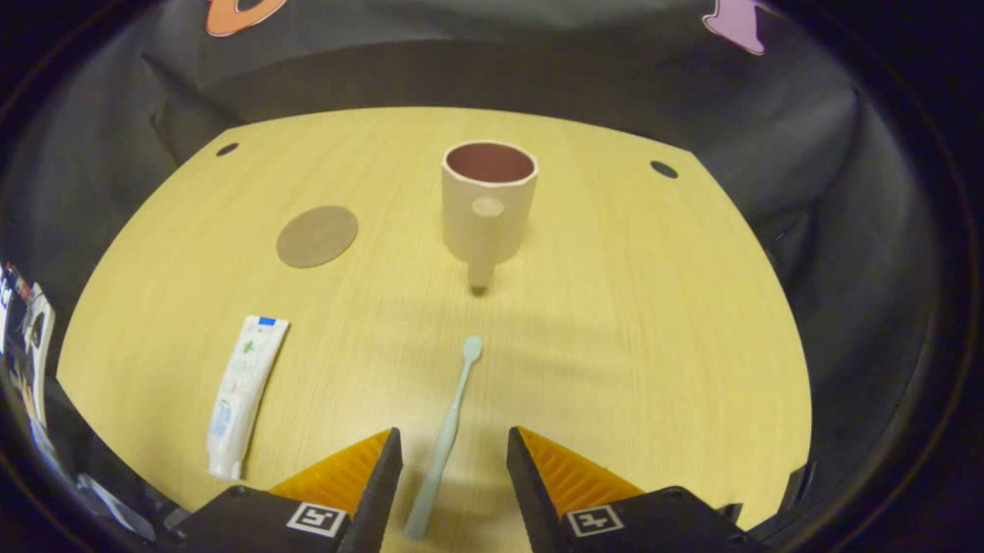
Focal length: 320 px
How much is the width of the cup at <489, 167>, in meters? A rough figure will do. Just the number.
0.07
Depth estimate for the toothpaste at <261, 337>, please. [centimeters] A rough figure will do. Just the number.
22
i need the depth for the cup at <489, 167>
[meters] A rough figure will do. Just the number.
0.28
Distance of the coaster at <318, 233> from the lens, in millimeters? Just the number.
304
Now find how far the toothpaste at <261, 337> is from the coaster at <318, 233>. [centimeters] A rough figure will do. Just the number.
14
